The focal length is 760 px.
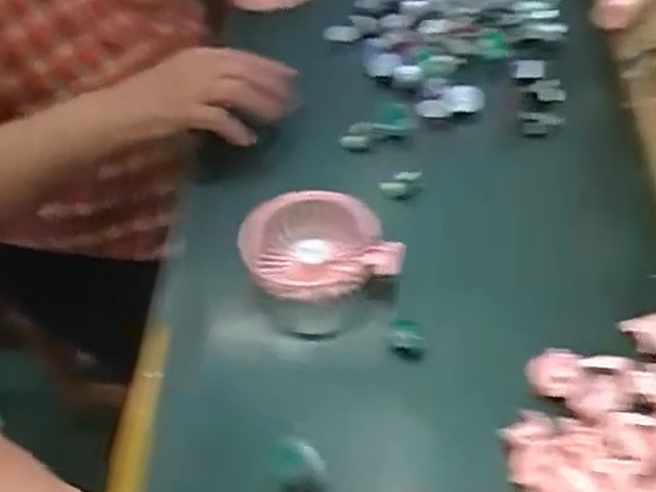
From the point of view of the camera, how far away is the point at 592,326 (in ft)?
1.953

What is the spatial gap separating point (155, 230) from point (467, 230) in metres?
0.386

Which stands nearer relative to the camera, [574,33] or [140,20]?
[574,33]

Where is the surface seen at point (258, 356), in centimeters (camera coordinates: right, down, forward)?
(-9.8, 15.7, 107.3)

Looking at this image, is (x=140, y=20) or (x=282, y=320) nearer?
(x=140, y=20)

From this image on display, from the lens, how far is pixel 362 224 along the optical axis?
0.554 m

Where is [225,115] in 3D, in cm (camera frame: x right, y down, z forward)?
(-8.4, -10.6, 61.7)

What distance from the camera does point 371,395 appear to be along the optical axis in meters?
1.034

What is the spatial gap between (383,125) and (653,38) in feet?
0.777

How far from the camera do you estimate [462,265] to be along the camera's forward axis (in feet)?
2.038

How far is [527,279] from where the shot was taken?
0.599 m

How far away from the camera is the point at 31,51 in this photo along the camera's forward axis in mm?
698

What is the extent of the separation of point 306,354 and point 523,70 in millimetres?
514

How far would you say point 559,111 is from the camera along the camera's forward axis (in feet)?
2.155

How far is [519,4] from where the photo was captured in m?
0.744

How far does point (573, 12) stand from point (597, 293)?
0.295 metres

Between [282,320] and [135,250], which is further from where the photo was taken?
[282,320]

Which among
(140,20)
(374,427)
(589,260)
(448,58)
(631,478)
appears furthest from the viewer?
(374,427)

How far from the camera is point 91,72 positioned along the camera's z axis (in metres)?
0.727

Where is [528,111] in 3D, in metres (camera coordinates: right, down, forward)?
(0.171, -0.115, 0.648)

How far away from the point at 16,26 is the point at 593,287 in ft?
1.783

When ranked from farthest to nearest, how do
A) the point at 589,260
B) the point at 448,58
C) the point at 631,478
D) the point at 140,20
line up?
the point at 140,20 → the point at 448,58 → the point at 589,260 → the point at 631,478

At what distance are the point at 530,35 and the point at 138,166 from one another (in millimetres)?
411
